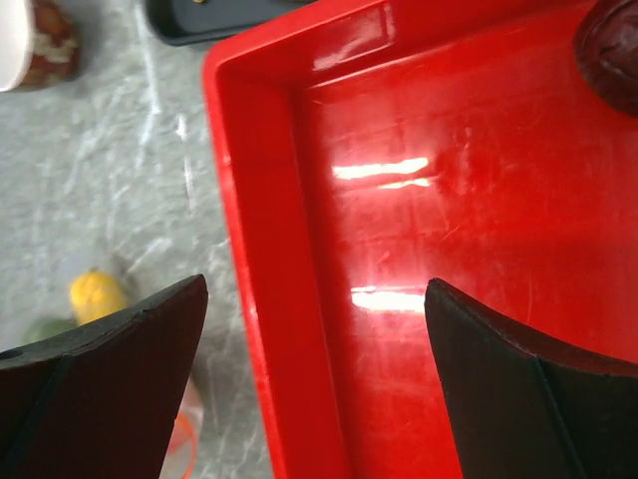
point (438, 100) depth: 25.8 centimetres
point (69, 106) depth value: 42.8 centimetres
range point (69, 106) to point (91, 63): 5.9 centimetres
